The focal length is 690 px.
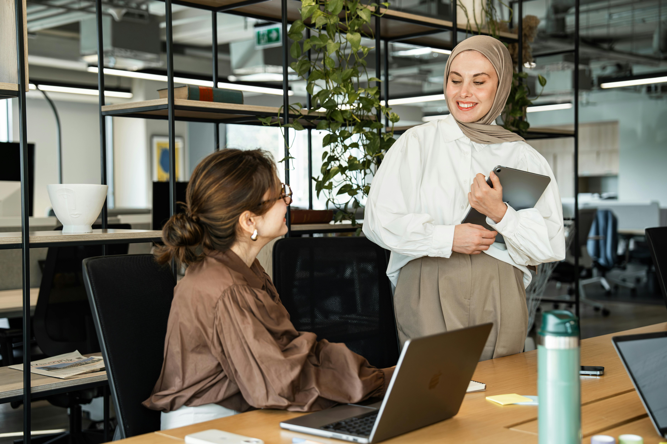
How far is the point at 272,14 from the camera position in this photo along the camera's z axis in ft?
10.2

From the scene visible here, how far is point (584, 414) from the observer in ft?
4.08

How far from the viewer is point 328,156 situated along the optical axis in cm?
299

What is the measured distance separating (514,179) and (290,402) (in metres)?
0.82

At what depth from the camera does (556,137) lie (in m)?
4.20

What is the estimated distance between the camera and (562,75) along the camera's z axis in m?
10.8

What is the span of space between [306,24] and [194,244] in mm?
1977

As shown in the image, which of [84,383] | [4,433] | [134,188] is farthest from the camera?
[134,188]

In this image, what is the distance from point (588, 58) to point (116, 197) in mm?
7458

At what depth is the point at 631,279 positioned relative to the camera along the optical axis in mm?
9484

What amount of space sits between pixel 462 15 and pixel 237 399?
268cm

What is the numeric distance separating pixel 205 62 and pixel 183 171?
6.45ft

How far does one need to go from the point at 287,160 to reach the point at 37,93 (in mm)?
8775

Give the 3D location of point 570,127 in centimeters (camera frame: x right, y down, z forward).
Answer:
(418, -167, 1223)

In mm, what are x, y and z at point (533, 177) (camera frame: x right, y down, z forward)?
(488, -108, 1695)

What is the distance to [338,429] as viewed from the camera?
3.64 feet

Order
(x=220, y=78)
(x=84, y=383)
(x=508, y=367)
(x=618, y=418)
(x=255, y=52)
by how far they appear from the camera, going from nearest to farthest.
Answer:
(x=618, y=418) < (x=508, y=367) < (x=84, y=383) < (x=255, y=52) < (x=220, y=78)

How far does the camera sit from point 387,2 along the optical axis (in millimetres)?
3129

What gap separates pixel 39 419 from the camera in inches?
150

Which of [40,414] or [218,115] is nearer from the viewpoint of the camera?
[218,115]

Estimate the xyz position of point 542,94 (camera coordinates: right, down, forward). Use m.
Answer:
(3.31, -2.02, 10.95)

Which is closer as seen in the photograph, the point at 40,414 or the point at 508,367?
the point at 508,367

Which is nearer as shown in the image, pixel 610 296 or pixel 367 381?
pixel 367 381
